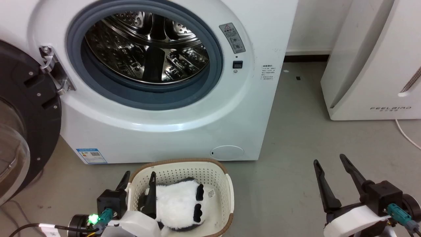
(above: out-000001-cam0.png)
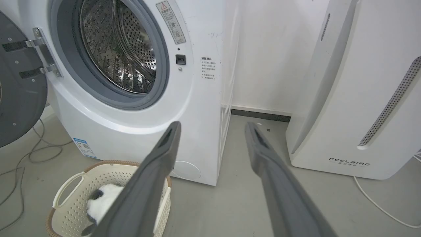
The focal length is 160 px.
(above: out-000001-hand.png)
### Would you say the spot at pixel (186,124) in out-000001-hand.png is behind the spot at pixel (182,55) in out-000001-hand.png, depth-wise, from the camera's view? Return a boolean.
true

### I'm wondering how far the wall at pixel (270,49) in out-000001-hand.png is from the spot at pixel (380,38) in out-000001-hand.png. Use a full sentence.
The distance of the spot at pixel (380,38) in out-000001-hand.png from the wall at pixel (270,49) in out-000001-hand.png is about 44.4 cm.

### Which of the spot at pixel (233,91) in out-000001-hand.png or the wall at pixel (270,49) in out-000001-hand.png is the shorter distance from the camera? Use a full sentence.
The nearer to the camera, of the spot at pixel (233,91) in out-000001-hand.png and the wall at pixel (270,49) in out-000001-hand.png, is the wall at pixel (270,49) in out-000001-hand.png.

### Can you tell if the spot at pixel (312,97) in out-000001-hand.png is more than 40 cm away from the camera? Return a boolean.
true

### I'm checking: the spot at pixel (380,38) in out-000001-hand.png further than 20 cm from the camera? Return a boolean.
true

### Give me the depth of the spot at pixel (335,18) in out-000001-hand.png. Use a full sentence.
The z-distance from the camera to the spot at pixel (335,18) in out-000001-hand.png is 43.3 cm.

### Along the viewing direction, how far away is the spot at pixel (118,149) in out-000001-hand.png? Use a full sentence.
In camera coordinates, the spot at pixel (118,149) in out-000001-hand.png has a depth of 61.3 cm.

